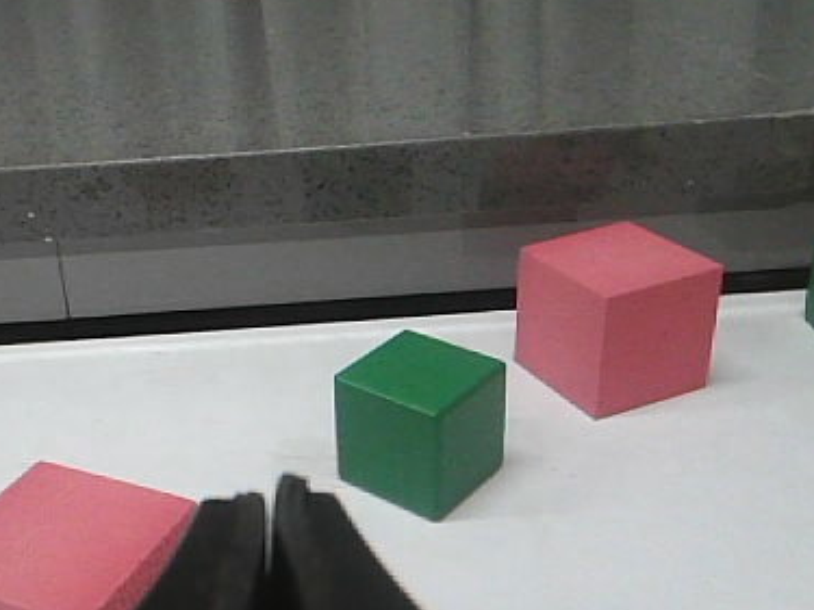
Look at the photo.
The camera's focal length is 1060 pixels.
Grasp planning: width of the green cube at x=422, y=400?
2.8 inches
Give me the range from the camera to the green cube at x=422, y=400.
15.1 inches
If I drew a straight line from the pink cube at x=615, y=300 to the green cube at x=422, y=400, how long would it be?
4.0 inches
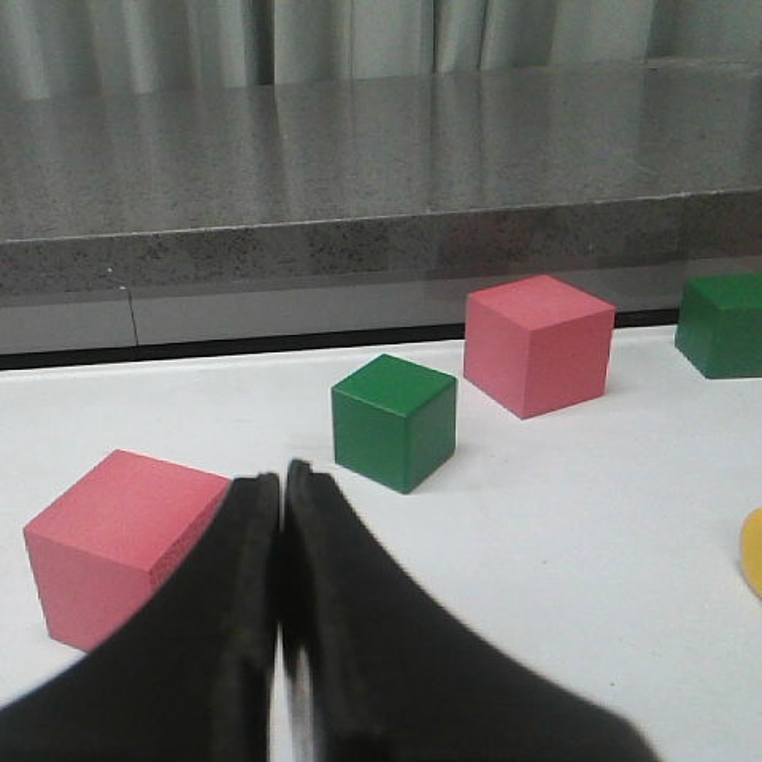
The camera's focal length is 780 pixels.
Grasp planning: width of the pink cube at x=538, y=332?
3.2 inches
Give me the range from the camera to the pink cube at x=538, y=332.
16.9 inches
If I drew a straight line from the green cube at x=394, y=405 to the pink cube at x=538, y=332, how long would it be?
4.1 inches
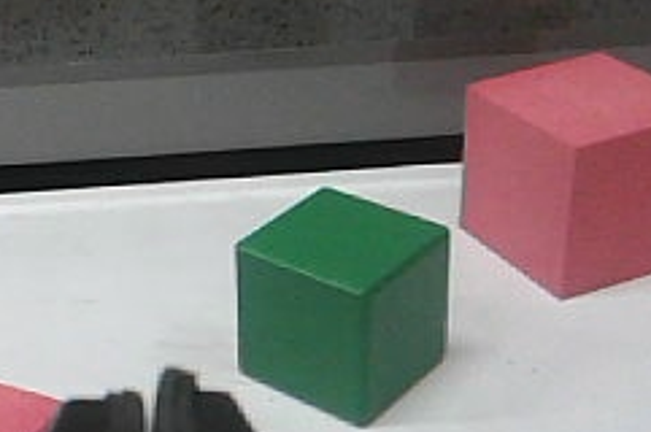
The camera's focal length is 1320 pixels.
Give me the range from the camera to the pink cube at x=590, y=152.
16.8 inches
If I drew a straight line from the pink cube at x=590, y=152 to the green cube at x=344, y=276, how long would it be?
4.1 inches
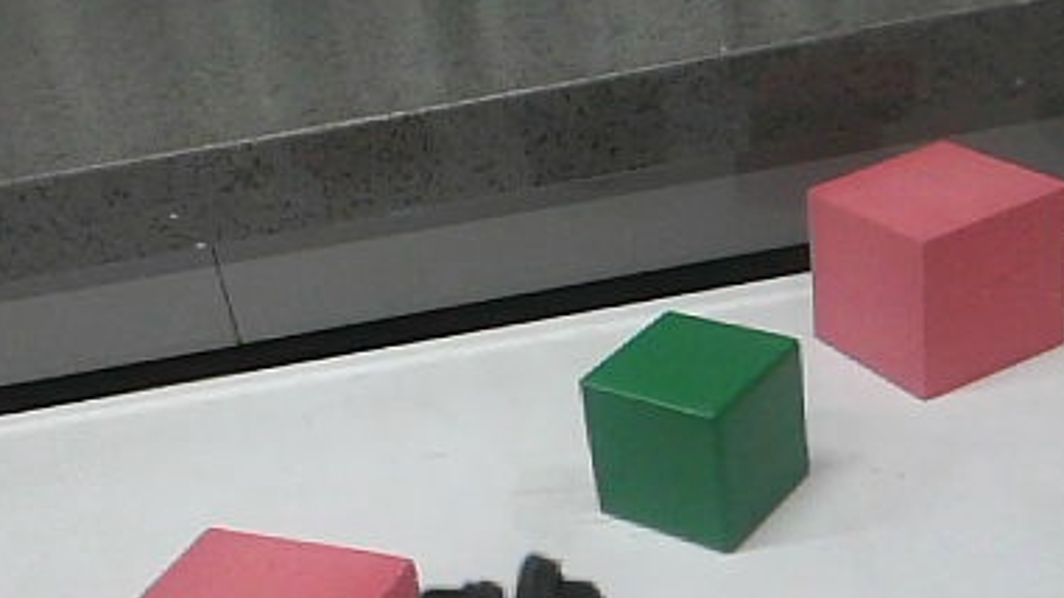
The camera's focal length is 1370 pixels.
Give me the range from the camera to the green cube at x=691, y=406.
14.9 inches
